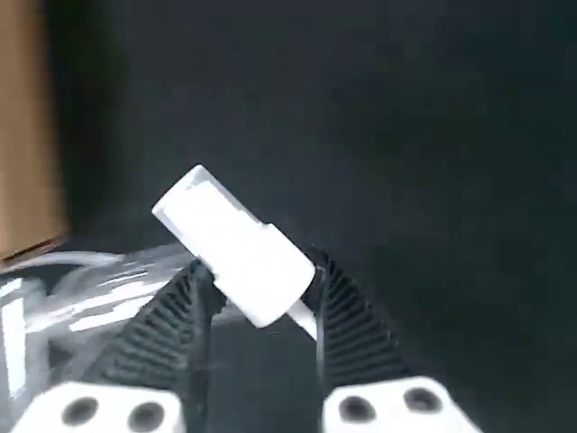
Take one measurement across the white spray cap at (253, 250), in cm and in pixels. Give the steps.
True span ≈ 2.4 cm
Edges: (217, 287), (276, 228)
Apparent span = √((276 - 217)² + (287 - 228)²) = 83 px
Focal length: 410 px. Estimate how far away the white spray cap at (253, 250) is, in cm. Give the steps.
Depth = focal length · true span / apparent span = 410 · 2.4 / 83 = 11.9 cm
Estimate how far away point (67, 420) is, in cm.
7.1
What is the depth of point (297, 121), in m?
0.204
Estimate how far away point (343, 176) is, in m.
0.209
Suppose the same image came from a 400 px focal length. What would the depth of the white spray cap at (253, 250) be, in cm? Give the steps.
Depth = focal length · true span / apparent span = 400 · 2.4 / 83 = 11.6 cm
